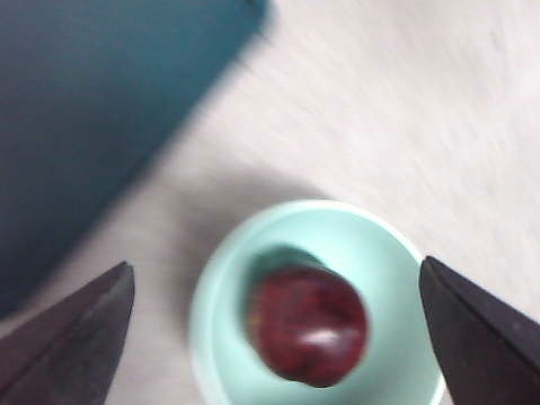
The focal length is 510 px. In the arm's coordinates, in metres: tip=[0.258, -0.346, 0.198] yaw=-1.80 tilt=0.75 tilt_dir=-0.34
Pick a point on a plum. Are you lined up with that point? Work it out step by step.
Plum: pixel (307, 325)
Going straight down, the gripper lands at: (255, 316)
Offset right in the picture ≈ 0.024 m
Offset up in the picture ≈ -0.005 m
Picture right, in the arm's axes = (cos(yaw), sin(yaw)) = (cos(-1.80), sin(-1.80)) = (-0.227, -0.974)
Picture up, in the arm's axes = (-sin(yaw), cos(yaw)) = (0.974, -0.227)
Move = offset right × picture right + offset up × picture up = 0.024 × (-0.227, -0.974) + (-0.005) × (0.974, -0.227) = (-0.010, -0.022) m
New position = tip + move = (0.258, -0.346) + (-0.010, -0.022) = (0.248, -0.368) m
Distance to move = √((-0.010)² + (-0.022)²) = 0.024 m
Lined up (within 0.02 m)? 0.024 ≥ 0.02, so no
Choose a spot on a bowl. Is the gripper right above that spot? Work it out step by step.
Bowl: pixel (389, 257)
Going straight down, the gripper lands at: (255, 316)
Offset right in the picture ≈ 0.071 m
Offset up in the picture ≈ 0.030 m
Picture right, in the arm's axes = (cos(yaw), sin(yaw)) = (cos(-1.80), sin(-1.80)) = (-0.227, -0.974)
Picture up, in the arm's axes = (-sin(yaw), cos(yaw)) = (0.974, -0.227)
Move = offset right × picture right + offset up × picture up = 0.071 × (-0.227, -0.974) + 0.030 × (0.974, -0.227) = (0.013, -0.076) m
New position = tip + move = (0.258, -0.346) + (0.013, -0.076) = (0.271, -0.422) m
Distance to move = √(0.013² + (-0.076)²) = 0.077 m
Lined up (within 0.02 m)? 0.077 ≥ 0.02, so no
